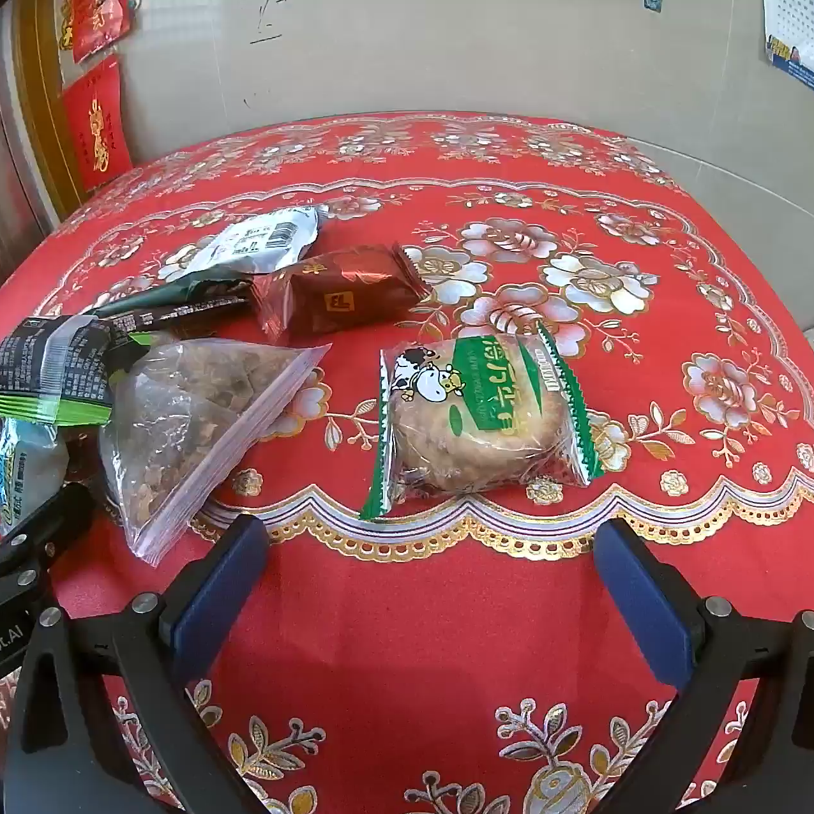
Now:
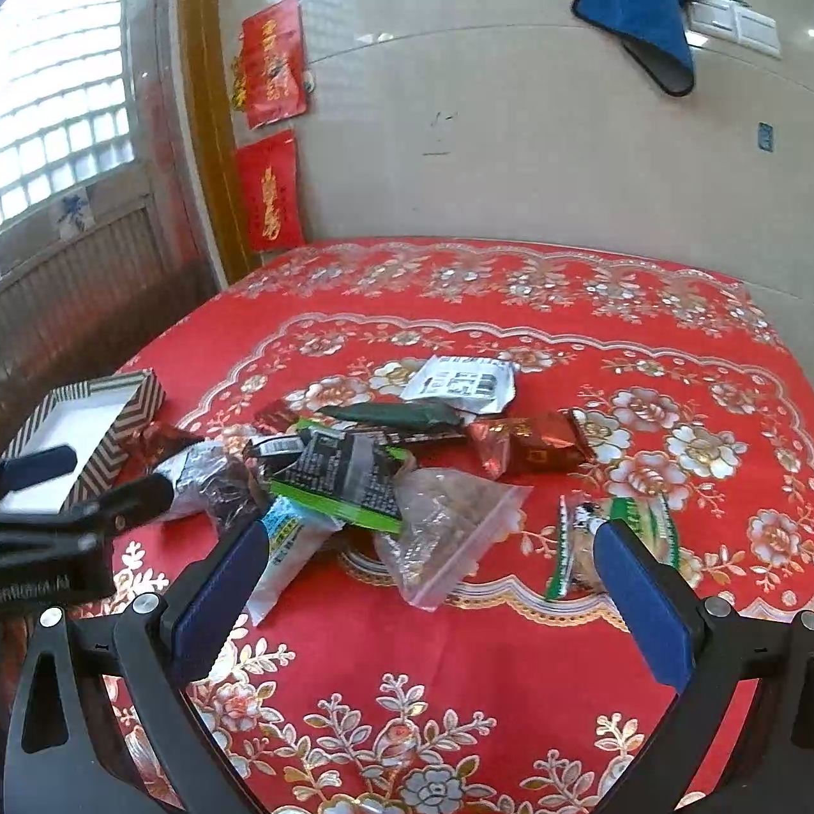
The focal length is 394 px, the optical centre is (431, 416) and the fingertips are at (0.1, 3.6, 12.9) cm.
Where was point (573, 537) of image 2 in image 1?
[394, 406]
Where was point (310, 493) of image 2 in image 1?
[9, 396]
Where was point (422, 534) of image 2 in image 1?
[151, 433]
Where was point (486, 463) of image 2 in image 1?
[265, 324]
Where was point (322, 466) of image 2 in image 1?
[17, 352]
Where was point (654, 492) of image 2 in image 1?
[531, 334]
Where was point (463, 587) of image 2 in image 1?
[238, 513]
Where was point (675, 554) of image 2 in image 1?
[579, 417]
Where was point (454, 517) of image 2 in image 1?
[201, 405]
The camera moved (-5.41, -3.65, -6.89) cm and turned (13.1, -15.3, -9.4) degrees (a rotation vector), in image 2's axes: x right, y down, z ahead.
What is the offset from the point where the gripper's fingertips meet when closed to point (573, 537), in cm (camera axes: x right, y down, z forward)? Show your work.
Same point in image 1: (394, 406)
Lens distortion: too large to triangulate
Estimated depth: about 18.3 cm
Right of the camera: about 7.2 cm
Down from the camera: about 6.1 cm
From the fingertips = (right, down, depth) - fingertips = (7.2, 6.1, 18.3) - (0.1, 3.6, 12.9) = (7.1, 2.5, 5.4) cm
Between the fingers? no
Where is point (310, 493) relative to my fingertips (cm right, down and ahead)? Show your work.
Same point in image 1: (9, 396)
Lens distortion: too large to triangulate
Estimated depth: about 16.9 cm
Right of the camera: about -5.4 cm
Down from the camera: about 3.5 cm
From the fingertips = (right, down, depth) - fingertips = (-5.4, 3.5, 16.9) - (0.1, 3.6, 12.9) = (-5.5, -0.1, 4.0) cm
Between the fingers? no
